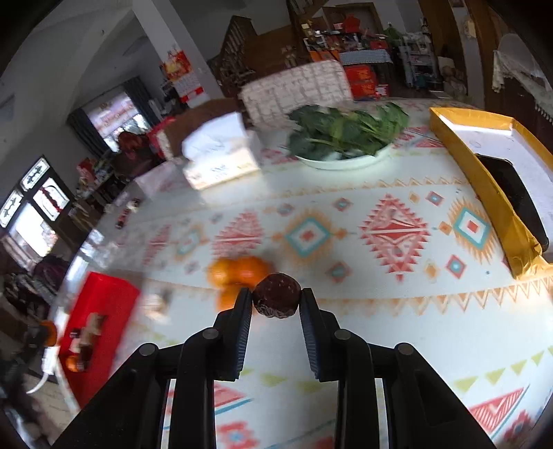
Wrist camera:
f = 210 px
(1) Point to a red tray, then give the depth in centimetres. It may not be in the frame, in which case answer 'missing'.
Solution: [104, 304], 28.9 centimetres
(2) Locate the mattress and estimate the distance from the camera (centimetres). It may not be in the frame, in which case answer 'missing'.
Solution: missing
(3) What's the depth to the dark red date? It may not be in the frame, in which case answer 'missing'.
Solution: Roughly 10.8 centimetres.
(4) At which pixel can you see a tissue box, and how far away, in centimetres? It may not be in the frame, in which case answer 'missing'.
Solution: [223, 159], 33.9 centimetres
